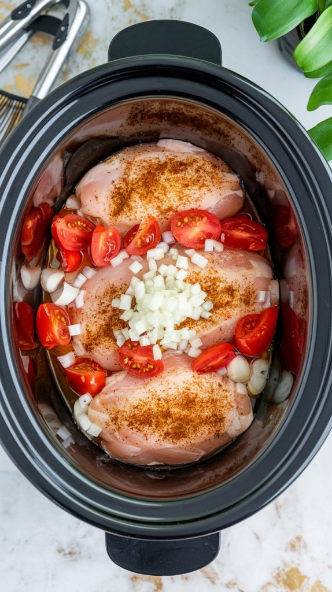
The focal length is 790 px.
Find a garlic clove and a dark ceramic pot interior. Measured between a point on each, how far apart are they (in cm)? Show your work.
Garlic clove: pixel (258, 376), depth ≈ 60.3 cm
Dark ceramic pot interior: pixel (283, 260), depth ≈ 59.6 cm
Gap in the image plane ≈ 9.1 cm
Depth gap = 60.3 − 59.6 = 0.7 cm
Total distance = √(gap in the image plane² + depth gap²) = √(9.1² + 0.7²) = 9.1 cm
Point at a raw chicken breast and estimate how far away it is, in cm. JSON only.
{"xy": [214, 279], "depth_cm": 59.1}
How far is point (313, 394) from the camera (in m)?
0.52
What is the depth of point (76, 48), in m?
0.68
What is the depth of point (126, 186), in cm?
59.7
